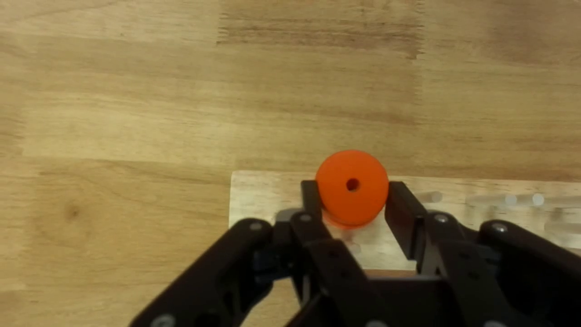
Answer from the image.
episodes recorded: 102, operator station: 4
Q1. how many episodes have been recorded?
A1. 102 episodes

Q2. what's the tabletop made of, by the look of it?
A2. Wood, with visible grain

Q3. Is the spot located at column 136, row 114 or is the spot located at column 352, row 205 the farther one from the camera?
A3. The spot located at column 136, row 114

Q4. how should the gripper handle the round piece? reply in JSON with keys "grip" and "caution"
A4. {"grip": "hold it by opposite sides of its rim", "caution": "keep it level and don't cover the centre hole"}

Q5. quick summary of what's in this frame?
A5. A black gripper has its fingers on either side of a round orange piece with a hole in its centre, above a pale board with pegs on a wooden surface.

